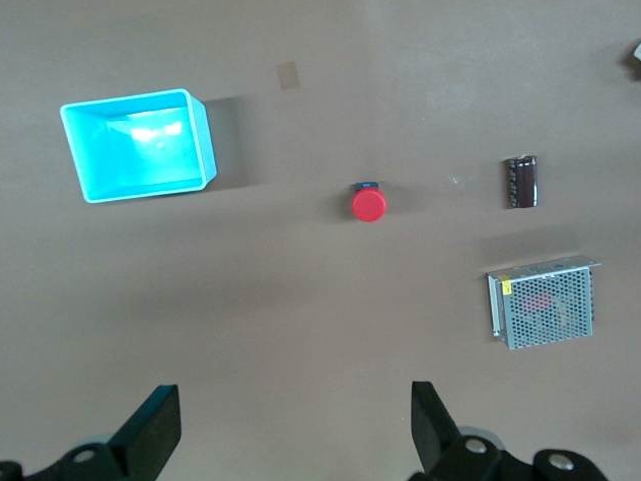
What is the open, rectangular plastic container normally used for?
It is normally used for holding or storing small items.
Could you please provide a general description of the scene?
Several objects are spread out on a plain greyish surface, including a bright blue open container, a round red button, a dark cylindrical item and a perforated metal enclosure. Black gripper parts are visible along the lower edge of the photo.
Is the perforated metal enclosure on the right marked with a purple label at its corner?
No, the label at the corner of the perforated metal enclosure is yellow.
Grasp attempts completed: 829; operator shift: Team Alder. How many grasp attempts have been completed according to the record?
829 grasp attempts
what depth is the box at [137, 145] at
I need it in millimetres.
Roughly 503mm from the viewpoint.
